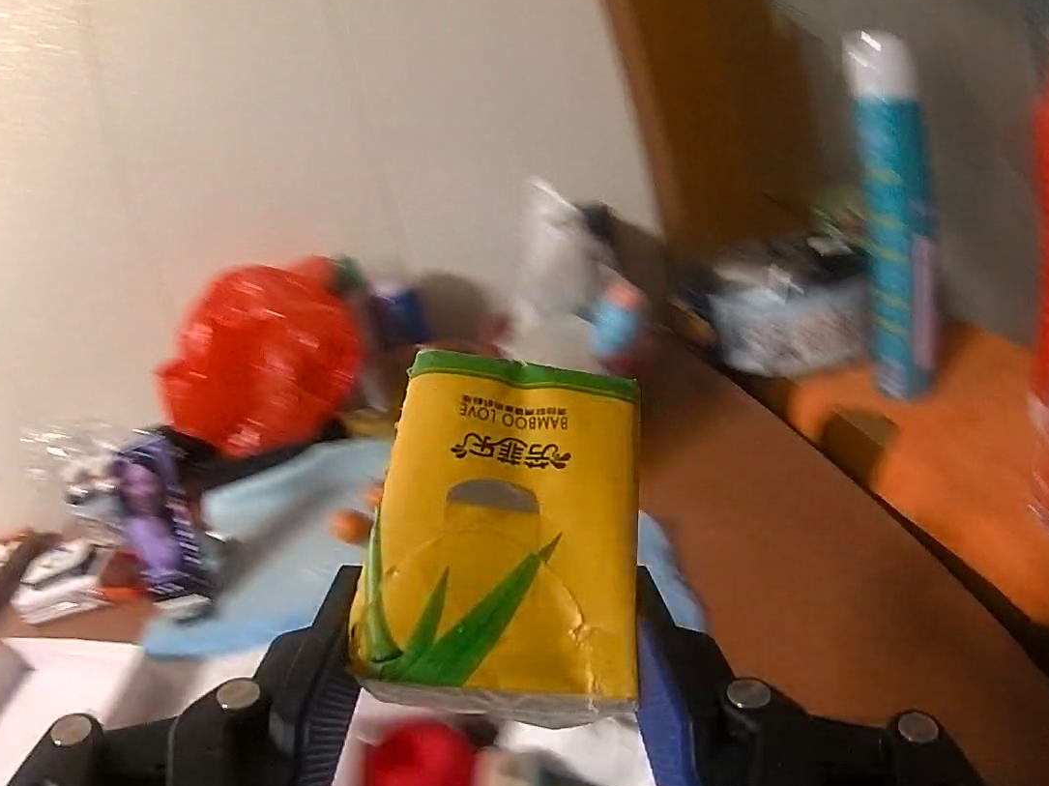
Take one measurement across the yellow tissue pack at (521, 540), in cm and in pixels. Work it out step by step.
Physical span ≈ 4.9 cm
Edges: (376, 519), (635, 558)
Apparent span = √((635 - 376)² + (558 - 519)²) = 262 px
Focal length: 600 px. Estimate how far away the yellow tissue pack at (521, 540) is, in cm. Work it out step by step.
Depth = focal length × physical span / apparent span = 600 × 4.9 / 262 = 11.2 cm
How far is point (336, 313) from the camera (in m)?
0.653
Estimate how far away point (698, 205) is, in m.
0.775
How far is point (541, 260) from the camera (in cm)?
59.8
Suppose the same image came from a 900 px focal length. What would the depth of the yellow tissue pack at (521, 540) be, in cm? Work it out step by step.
Depth = focal length × physical span / apparent span = 900 × 4.9 / 262 = 16.8 cm
